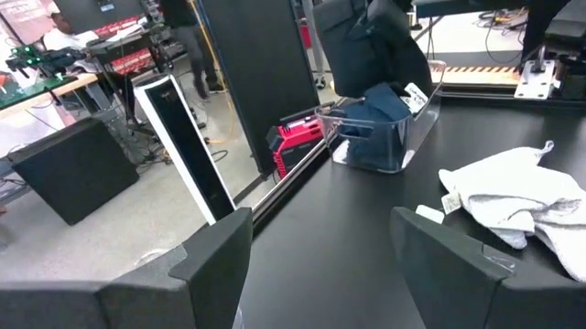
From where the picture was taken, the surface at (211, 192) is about 1.49 meters away.
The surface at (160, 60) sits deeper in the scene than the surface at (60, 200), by 0.98 meters.
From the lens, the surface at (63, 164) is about 2.09 meters away.
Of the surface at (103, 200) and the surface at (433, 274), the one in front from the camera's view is the surface at (433, 274).
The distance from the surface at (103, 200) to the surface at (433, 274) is 2.75 meters.
